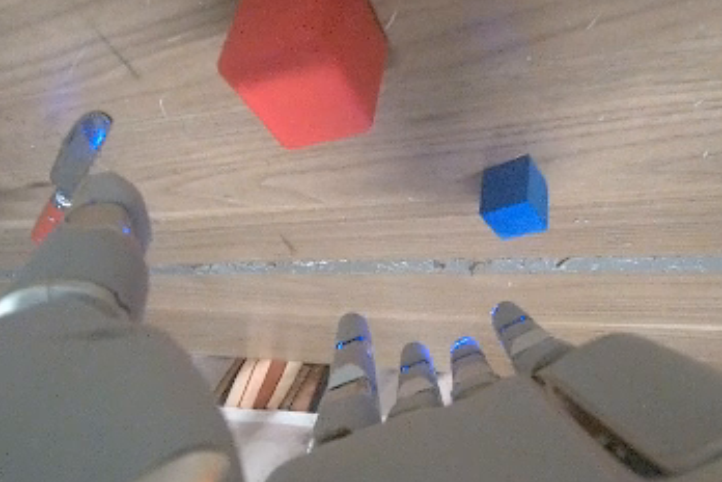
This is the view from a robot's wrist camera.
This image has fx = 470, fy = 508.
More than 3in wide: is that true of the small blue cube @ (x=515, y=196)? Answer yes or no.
No
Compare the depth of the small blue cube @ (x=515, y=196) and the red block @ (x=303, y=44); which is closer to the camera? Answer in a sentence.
Depth-wise, of the small blue cube @ (x=515, y=196) and the red block @ (x=303, y=44), the nearer is the red block.
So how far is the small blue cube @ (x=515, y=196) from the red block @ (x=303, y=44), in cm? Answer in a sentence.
Measured in 3D, the distance from the small blue cube @ (x=515, y=196) to the red block @ (x=303, y=44) is 11.7cm.
